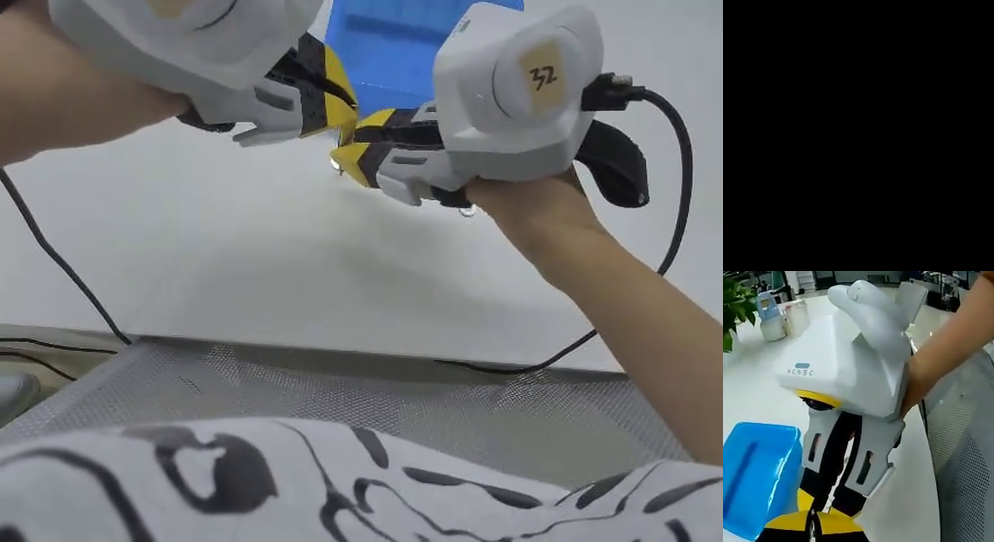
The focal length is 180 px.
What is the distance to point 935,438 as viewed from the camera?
31.7 centimetres

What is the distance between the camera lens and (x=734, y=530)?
0.458 ft

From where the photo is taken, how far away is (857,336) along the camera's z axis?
0.096 meters

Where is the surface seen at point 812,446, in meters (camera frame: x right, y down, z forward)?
(-0.042, 0.037, 0.162)

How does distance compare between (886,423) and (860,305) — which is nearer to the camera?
(860,305)

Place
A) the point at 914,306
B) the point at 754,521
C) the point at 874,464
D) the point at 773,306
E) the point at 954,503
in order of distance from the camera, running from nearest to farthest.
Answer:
the point at 874,464, the point at 754,521, the point at 954,503, the point at 773,306, the point at 914,306

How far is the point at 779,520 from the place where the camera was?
0.254 ft

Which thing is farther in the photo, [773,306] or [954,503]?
[773,306]

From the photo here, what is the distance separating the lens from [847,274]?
437.2 cm

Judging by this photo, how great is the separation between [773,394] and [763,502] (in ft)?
0.852

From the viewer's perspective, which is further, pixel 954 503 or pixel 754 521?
pixel 954 503

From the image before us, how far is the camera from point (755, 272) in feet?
11.376

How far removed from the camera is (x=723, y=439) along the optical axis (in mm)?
298

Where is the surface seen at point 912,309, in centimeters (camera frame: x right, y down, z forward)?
(36.8, -59.8, 99.3)

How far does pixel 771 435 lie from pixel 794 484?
88 millimetres

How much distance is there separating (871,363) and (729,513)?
0.933 ft

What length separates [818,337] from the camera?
96 mm

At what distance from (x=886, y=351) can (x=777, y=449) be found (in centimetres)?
25.9

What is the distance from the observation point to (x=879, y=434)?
13.7 cm

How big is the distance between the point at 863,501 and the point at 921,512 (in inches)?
5.28

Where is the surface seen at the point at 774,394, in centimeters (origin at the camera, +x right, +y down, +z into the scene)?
(-19.7, -3.2, 39.8)

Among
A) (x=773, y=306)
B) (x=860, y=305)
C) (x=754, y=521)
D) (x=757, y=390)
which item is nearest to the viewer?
(x=860, y=305)

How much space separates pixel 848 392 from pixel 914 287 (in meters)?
1.232
